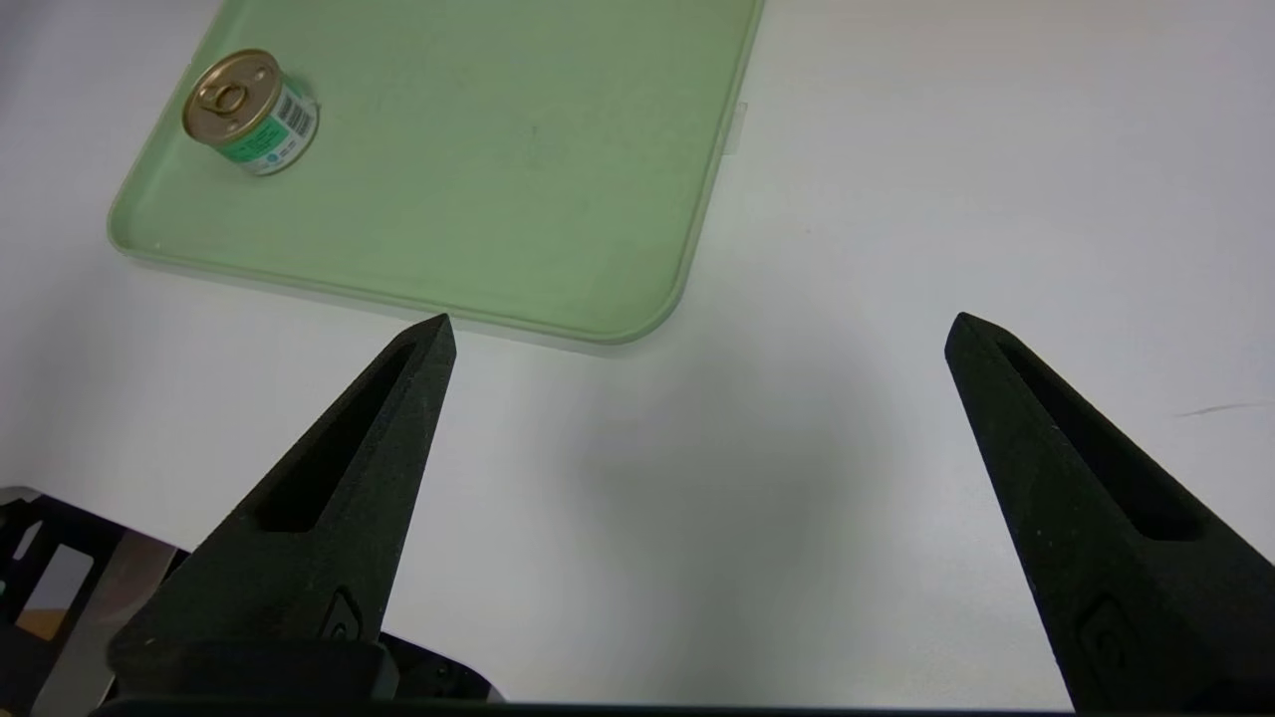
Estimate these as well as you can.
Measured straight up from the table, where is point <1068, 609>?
16.5 cm.
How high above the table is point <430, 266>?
0.0 cm.
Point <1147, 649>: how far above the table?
17.9 cm.
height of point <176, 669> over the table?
21.4 cm.
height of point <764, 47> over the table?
0.0 cm.
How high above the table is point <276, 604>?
20.7 cm.
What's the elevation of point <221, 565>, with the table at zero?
20.6 cm.
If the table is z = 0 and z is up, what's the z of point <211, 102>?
3.6 cm.
